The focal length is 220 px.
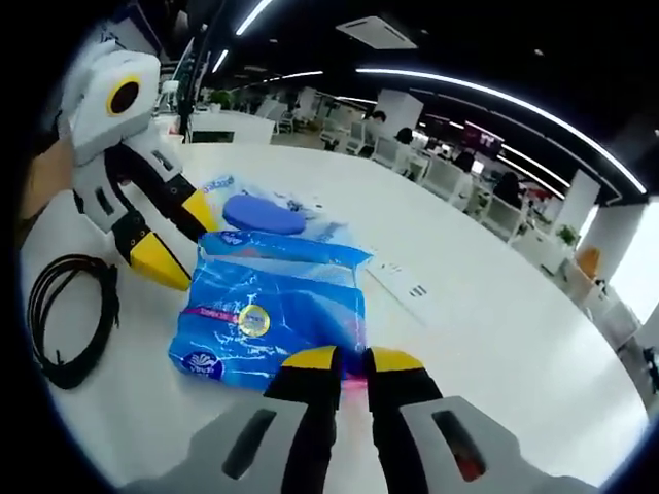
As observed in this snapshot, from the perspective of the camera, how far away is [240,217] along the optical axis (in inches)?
8.78

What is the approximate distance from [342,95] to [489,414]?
19.197ft

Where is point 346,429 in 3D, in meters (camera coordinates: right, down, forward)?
(-0.002, 0.109, 0.100)

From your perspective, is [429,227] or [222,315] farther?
[429,227]

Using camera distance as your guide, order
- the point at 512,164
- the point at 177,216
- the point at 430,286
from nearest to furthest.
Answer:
the point at 177,216, the point at 430,286, the point at 512,164

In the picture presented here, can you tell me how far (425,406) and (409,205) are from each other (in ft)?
1.702

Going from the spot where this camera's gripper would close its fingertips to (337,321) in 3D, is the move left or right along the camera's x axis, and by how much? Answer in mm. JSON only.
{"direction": "left", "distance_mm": 19}

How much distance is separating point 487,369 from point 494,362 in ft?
0.063

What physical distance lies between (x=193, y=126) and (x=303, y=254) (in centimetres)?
214.5

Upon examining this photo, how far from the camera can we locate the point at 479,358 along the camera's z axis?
0.176m

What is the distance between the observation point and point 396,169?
9.322 feet

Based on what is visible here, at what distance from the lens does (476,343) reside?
19.4 centimetres

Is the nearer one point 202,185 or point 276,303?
point 276,303

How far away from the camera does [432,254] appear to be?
337mm

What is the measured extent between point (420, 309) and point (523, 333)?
189mm

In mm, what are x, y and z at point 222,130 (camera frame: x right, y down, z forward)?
(-1164, -1102, 1523)

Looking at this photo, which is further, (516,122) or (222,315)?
(516,122)

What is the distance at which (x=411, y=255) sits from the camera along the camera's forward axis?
0.310 metres

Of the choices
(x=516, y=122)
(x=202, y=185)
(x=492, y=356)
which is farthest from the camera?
(x=516, y=122)

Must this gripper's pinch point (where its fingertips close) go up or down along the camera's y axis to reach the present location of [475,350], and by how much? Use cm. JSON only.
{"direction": "down", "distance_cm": 4.9}

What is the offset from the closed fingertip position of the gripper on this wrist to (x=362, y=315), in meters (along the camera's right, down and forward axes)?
(-0.004, -0.016, 0.000)

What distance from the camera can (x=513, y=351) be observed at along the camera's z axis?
193 mm

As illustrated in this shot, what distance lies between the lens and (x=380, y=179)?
68.4 cm

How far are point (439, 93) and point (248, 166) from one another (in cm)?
549.5

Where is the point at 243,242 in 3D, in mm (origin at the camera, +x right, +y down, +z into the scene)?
(-67, -5, 127)

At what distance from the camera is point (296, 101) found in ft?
14.573

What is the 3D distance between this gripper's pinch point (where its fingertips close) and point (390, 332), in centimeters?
6.0
